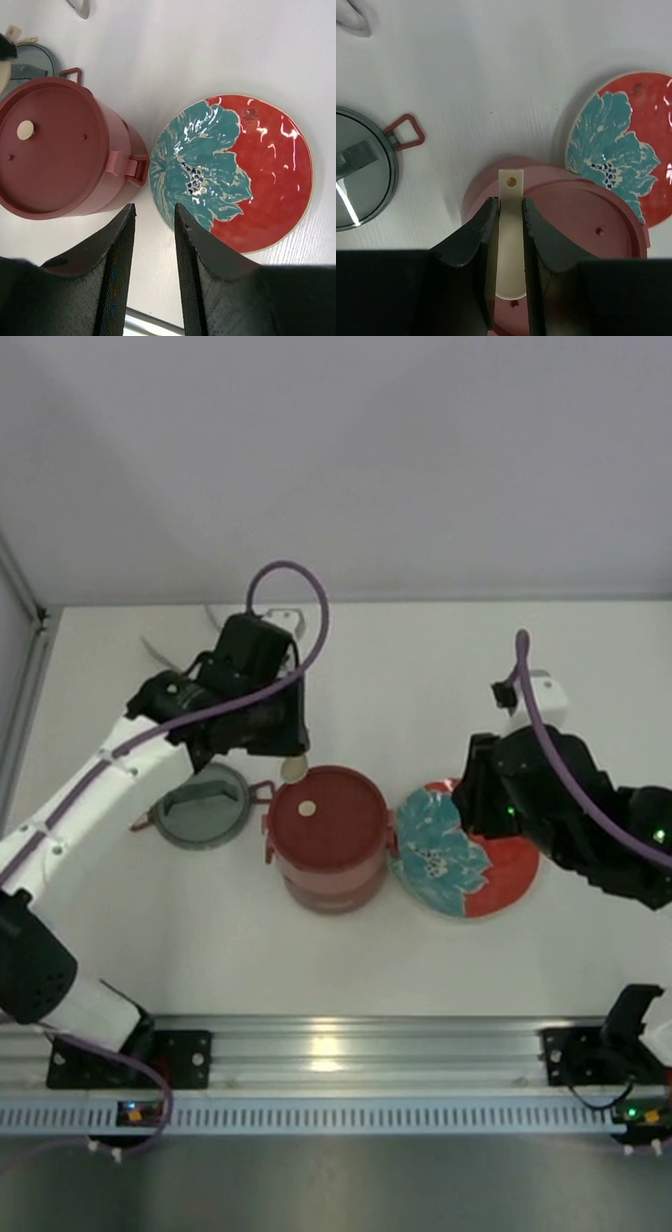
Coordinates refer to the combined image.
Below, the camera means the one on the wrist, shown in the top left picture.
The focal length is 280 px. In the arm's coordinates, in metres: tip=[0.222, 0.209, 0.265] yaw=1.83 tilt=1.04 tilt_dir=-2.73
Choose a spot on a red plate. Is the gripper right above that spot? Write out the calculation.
Red plate: at (272, 182)
Going straight down, the gripper lands at: (198, 210)
Gap right in the image ≈ 0.099 m
Gap up in the image ≈ 0.037 m
Image right, in the arm's axes = (cos(yaw), sin(yaw)) = (cos(1.83), sin(1.83)) = (-0.256, 0.967)
Image up, in the arm's axes = (-sin(yaw), cos(yaw)) = (-0.967, -0.256)
Move = gap right · image right + gap up · image up = 0.099 · (-0.256, 0.967) + 0.037 · (-0.967, -0.256) = (-0.061, 0.086) m
Goal = tip + move = (0.222, 0.209) + (-0.061, 0.086) = (0.161, 0.295) m
Distance to move = √((-0.061)² + 0.086²) = 0.105 m
Lined up (within 0.02 m)? 0.105 ≥ 0.02, so no
